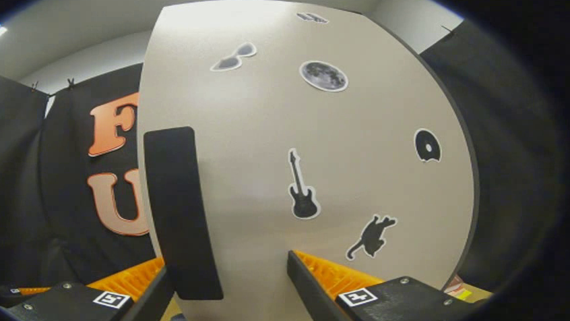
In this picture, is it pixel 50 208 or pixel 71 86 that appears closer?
pixel 50 208

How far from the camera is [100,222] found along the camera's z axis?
62.0 cm

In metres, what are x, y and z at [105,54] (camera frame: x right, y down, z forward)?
(-1.287, -0.992, 1.006)

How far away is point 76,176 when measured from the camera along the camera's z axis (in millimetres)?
595

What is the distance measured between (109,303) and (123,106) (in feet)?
3.328

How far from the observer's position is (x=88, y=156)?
2.106 ft

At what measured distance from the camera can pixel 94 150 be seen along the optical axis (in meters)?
0.653

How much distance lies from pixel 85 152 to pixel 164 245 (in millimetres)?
965

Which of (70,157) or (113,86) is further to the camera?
(113,86)

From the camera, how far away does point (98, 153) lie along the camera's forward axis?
25.94 inches

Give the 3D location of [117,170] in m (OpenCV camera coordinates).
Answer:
(-0.696, 0.041, 0.692)

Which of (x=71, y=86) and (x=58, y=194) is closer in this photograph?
(x=58, y=194)

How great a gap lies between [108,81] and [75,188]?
63.2 centimetres

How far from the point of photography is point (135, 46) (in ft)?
3.766

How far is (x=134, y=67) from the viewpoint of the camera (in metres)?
0.796

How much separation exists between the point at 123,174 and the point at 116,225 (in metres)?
0.259

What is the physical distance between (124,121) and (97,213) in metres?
0.490

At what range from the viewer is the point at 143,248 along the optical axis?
68.2cm

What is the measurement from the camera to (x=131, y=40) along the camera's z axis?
44.93 inches

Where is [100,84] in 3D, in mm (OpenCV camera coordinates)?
(-890, -475, 712)

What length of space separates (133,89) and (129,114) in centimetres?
16.9
